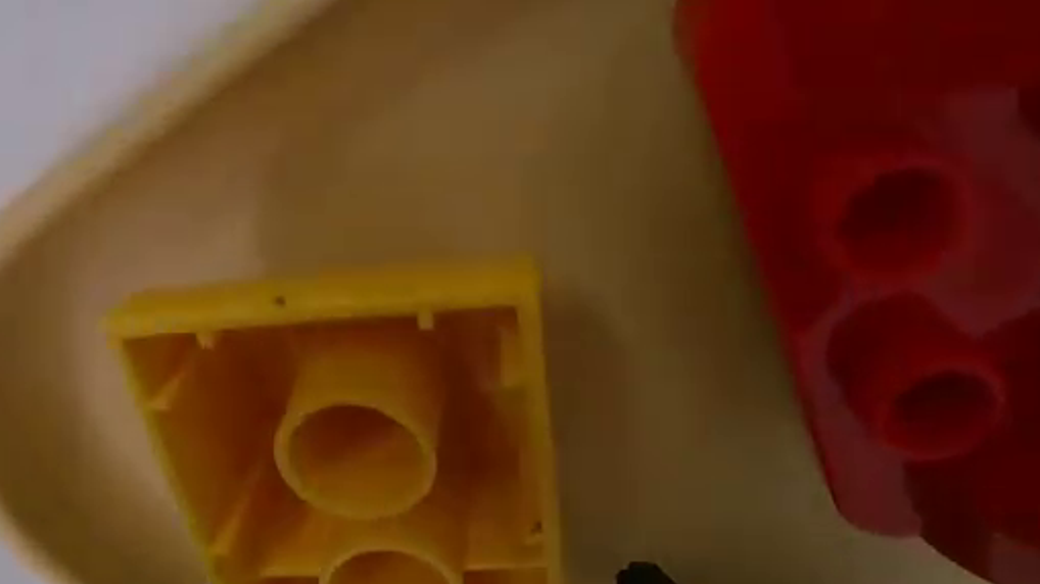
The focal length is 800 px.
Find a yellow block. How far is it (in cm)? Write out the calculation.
Pixel: (438, 542)
Opposite edges: (202, 553), (556, 523)
Span in the image = √((556 − 202)² + (553 − 523)²) = 355 px
Real span ≈ 3.0 cm
Distance from the camera = focal length × real span ÷ span in the image = 800 × 3.0 ÷ 355 = 6.8 cm
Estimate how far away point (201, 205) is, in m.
0.076
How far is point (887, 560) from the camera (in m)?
0.091
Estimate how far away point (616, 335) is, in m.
0.080
